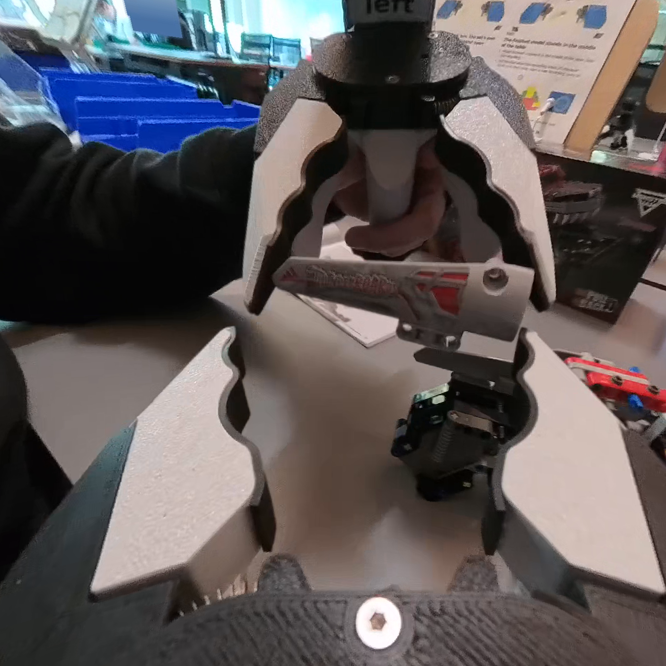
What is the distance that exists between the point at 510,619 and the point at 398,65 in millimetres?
202

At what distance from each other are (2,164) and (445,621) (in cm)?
37.2

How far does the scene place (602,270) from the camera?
358 millimetres

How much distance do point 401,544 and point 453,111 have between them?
8.06 inches

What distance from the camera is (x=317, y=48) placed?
7.42 inches

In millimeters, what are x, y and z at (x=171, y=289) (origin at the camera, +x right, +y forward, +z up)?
(-133, 353, 34)

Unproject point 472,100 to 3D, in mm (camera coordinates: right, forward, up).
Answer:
(62, 164, 99)

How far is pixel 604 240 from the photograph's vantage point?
0.348 m

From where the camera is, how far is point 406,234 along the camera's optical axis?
215mm

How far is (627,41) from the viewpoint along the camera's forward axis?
1.380ft

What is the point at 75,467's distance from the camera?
23.1cm

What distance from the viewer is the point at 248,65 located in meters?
3.431

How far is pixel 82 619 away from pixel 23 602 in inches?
0.40

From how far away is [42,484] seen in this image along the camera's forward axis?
9.13 inches

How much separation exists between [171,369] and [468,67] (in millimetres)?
264

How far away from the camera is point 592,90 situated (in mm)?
439

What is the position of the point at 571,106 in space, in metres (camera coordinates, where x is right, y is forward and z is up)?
(0.298, 0.453, 0.276)
